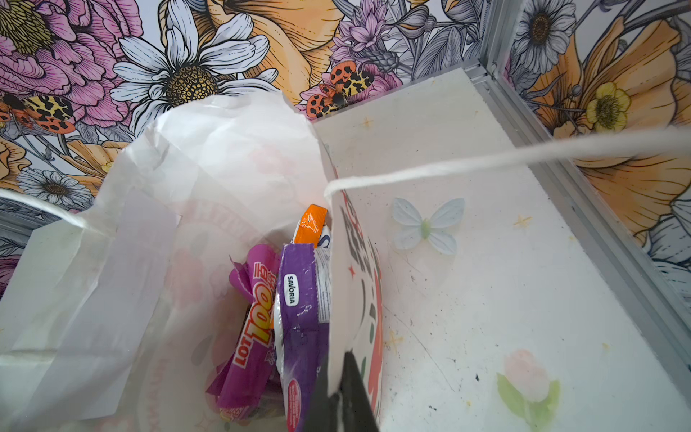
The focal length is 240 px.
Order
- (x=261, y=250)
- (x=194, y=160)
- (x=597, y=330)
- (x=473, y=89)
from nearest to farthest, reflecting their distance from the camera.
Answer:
(x=194, y=160) → (x=261, y=250) → (x=597, y=330) → (x=473, y=89)

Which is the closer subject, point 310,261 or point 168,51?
point 310,261

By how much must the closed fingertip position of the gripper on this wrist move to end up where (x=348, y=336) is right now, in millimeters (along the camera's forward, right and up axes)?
(-4, 5, 13)

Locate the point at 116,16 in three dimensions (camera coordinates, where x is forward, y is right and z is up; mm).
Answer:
(351, -320, 287)

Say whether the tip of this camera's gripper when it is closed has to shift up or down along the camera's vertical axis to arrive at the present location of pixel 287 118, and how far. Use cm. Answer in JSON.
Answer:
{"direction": "up", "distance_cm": 11.4}

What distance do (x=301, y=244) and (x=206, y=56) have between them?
42.2cm

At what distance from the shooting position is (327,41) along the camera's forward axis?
426 millimetres

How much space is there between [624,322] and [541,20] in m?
0.415

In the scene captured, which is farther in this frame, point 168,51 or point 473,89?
point 473,89

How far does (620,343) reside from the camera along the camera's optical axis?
0.254 m

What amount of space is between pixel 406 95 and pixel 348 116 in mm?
120

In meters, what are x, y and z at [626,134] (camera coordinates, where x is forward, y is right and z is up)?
(0.302, 0.358, 0.110)

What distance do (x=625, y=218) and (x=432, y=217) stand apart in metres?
0.254

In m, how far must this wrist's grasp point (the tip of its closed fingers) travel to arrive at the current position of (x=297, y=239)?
0.107

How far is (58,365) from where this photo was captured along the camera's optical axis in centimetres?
13.1

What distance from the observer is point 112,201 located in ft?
0.532

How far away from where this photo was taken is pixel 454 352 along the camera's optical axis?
288 millimetres

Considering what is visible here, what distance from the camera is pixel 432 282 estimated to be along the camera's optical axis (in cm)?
32.6

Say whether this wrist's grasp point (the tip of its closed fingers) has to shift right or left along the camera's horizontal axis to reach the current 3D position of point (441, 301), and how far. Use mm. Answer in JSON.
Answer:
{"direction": "right", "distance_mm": 134}

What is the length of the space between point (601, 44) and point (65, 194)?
1054 millimetres

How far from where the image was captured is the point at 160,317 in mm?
188

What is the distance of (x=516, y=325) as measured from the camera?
283mm

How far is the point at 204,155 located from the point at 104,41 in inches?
15.26

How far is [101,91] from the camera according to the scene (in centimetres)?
42.4

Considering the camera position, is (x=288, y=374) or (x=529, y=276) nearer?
(x=288, y=374)

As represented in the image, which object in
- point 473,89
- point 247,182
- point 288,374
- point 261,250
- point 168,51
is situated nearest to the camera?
point 288,374

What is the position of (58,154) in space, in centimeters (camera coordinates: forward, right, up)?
(50.6, -58.4, 14.7)
